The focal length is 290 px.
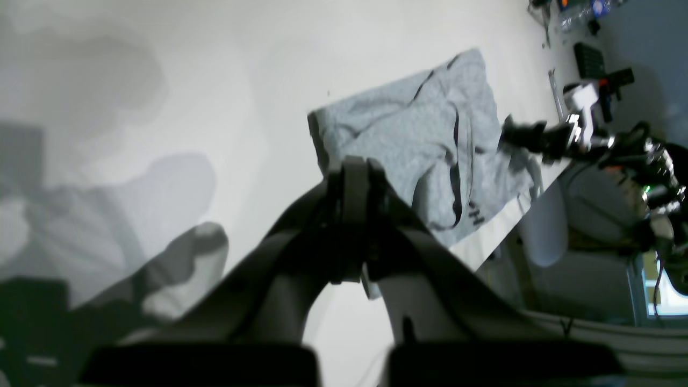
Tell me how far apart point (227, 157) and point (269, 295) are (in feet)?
0.63

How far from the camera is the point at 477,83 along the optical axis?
18.63 inches

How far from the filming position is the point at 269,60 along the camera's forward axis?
0.26 m

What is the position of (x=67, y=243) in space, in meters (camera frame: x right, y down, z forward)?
(-0.166, 0.027, 0.169)

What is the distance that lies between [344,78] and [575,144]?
0.41 m

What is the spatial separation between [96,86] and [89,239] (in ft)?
0.32

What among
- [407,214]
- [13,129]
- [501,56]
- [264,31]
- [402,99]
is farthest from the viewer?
[501,56]

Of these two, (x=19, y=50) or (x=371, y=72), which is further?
(x=371, y=72)

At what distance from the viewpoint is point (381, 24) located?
35.8 centimetres

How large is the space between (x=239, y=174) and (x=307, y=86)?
111 mm

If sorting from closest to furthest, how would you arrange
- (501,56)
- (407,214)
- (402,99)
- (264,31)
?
(407,214) < (264,31) < (402,99) < (501,56)

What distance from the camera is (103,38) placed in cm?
18.8

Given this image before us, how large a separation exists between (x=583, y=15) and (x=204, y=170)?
1.06 m

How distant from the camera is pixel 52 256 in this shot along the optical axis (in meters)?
0.17

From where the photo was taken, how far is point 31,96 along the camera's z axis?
165 millimetres

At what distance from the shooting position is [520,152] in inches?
21.61

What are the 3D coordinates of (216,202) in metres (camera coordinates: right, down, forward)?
(-0.102, 0.005, 0.223)

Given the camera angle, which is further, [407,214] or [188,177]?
[188,177]

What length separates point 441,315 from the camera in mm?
61

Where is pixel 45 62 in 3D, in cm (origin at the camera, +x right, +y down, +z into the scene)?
(-18.2, -8.0, 17.0)

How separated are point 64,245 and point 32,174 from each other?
0.144 ft

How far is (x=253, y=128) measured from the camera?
0.808ft

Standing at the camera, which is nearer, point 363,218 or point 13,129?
point 363,218
